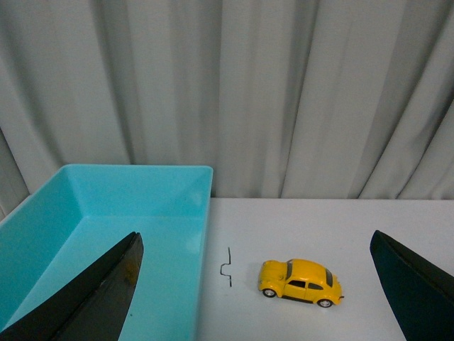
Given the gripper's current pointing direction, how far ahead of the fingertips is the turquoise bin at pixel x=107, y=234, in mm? The turquoise bin at pixel x=107, y=234: 271 mm.
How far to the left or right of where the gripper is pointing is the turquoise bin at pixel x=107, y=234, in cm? My estimate is 20.2 cm to the left.
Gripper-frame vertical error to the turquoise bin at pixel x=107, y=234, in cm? You'd move 24.4 cm down.
